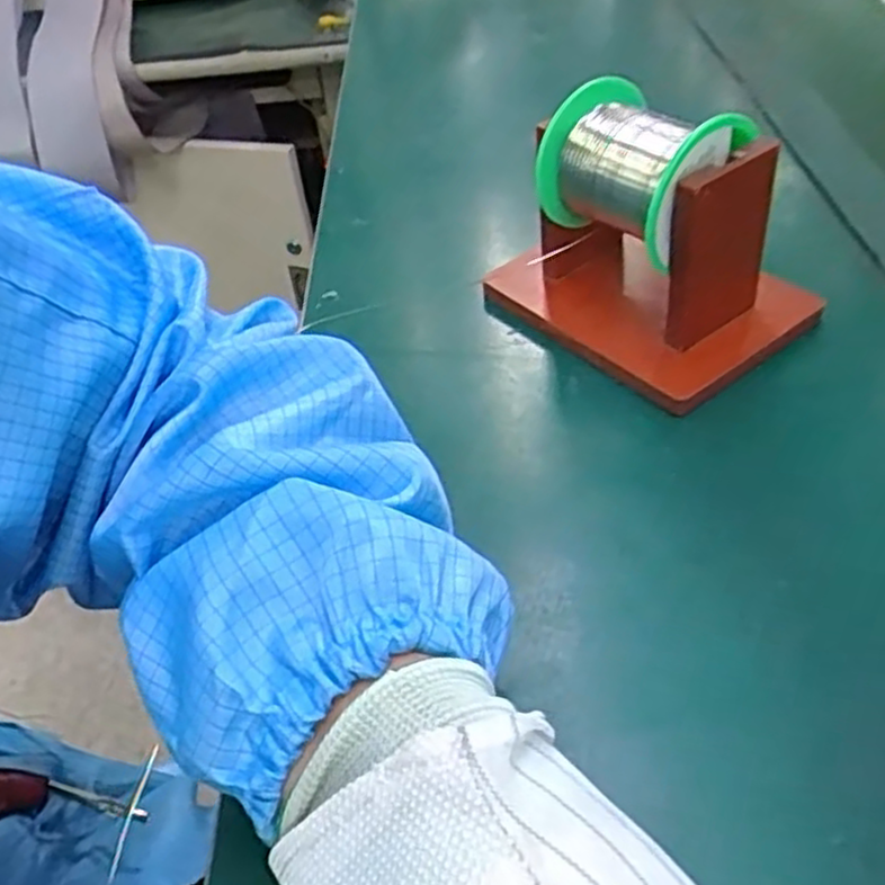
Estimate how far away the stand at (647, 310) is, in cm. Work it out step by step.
Endpoints: (483, 291), (774, 186)
Real span ≈ 14.3 cm
Apparent span = √((774 − 483)² + (291 − 186)²) = 309 px
Focal length ≈ 820 px
Distance from the camera = focal length × real span ÷ apparent span = 820 × 14.3 ÷ 309 = 37.9 cm
